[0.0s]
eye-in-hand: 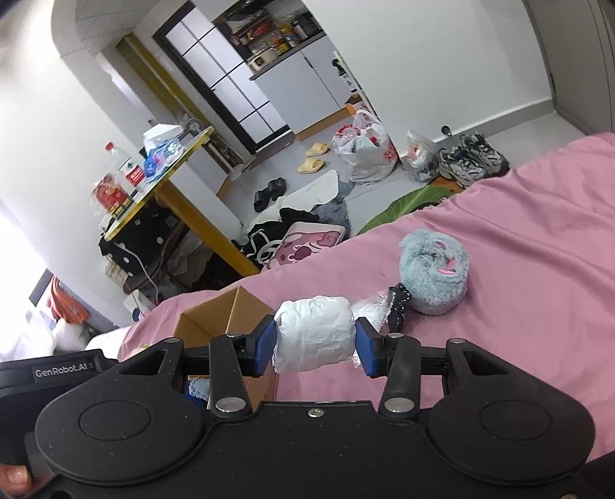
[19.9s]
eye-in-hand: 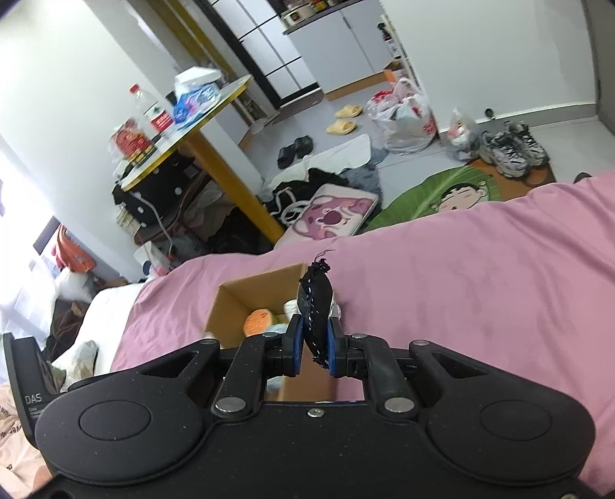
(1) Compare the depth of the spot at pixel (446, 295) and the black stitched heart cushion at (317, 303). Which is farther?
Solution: spot at pixel (446, 295)
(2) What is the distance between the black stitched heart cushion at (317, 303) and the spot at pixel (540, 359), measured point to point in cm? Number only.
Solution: 23.8
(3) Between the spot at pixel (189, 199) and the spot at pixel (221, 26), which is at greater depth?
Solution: spot at pixel (221, 26)
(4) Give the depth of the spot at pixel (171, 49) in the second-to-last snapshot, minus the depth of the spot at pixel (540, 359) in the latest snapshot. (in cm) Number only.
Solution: 190.6
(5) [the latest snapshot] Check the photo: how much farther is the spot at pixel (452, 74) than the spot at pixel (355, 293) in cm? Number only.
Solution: 52.0
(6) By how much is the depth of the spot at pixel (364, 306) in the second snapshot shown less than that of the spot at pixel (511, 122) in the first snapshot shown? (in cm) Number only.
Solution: 63.3
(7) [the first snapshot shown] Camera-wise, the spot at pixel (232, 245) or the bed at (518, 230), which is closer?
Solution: bed at (518, 230)
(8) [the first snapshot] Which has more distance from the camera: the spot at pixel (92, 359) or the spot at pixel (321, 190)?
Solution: spot at pixel (321, 190)
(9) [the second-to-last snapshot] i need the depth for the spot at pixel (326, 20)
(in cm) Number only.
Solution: 84.0
